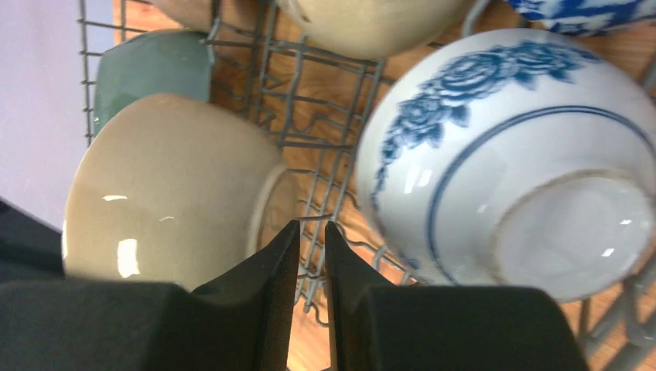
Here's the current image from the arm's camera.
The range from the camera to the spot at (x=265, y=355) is 7 cm.
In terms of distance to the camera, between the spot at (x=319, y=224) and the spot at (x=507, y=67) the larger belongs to the spot at (x=319, y=224).
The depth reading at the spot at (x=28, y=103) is 62 cm.
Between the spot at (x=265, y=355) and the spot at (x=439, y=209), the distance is 7 cm.
